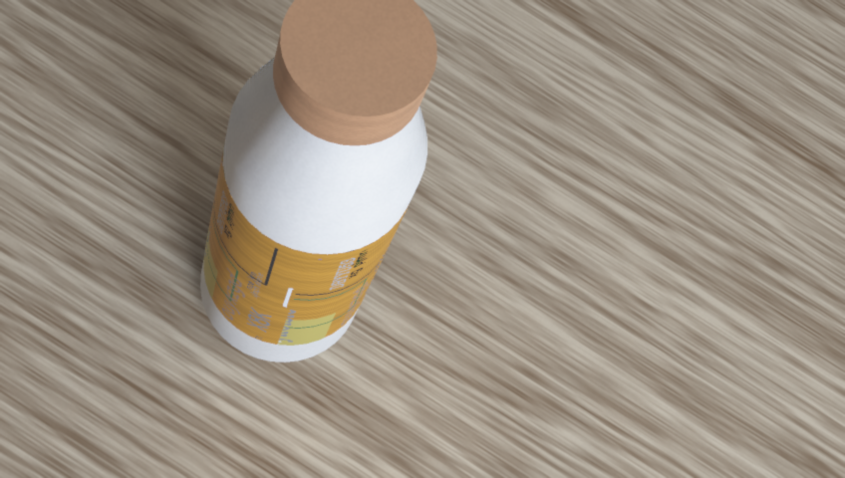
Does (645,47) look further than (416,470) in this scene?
Yes

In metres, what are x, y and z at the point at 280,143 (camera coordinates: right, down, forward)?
(-0.028, -0.019, 0.302)

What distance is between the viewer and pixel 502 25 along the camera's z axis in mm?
454

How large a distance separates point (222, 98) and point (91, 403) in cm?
9.5

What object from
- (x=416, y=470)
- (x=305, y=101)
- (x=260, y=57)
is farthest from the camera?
(x=260, y=57)

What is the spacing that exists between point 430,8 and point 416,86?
0.17 metres

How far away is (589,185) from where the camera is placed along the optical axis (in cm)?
43.9

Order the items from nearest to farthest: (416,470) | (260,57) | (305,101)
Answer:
1. (305,101)
2. (416,470)
3. (260,57)

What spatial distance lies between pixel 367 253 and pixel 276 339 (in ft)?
0.19

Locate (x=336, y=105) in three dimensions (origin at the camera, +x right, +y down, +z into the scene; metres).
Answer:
(-0.016, -0.025, 0.281)

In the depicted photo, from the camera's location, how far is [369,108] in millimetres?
282

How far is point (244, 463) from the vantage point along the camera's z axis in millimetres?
390

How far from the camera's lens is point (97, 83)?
42.1 cm

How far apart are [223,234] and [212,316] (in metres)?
0.05

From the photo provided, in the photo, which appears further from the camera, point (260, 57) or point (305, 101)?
point (260, 57)

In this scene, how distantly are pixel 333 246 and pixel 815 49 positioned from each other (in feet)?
0.70

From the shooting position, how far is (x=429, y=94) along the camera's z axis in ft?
1.44

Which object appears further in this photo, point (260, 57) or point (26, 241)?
point (260, 57)

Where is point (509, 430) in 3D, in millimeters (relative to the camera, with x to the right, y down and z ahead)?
(23, 51, 407)

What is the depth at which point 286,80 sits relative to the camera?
285mm

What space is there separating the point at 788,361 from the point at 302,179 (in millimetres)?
185

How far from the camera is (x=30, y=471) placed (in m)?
0.38

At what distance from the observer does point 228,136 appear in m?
0.32
